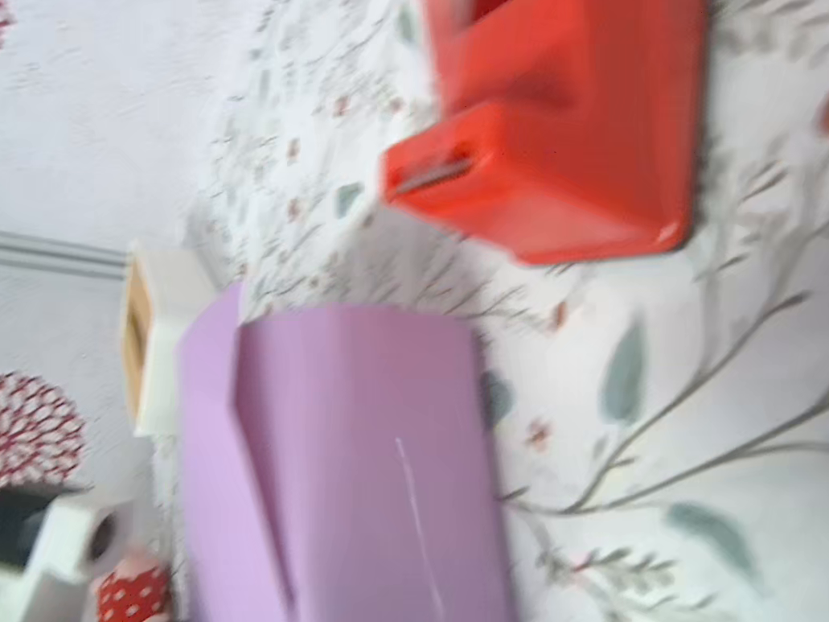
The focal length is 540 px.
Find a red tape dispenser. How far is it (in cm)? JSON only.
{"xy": [553, 166], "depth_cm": 11.5}
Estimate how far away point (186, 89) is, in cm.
55.6
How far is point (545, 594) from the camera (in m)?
0.177
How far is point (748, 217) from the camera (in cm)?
13.2
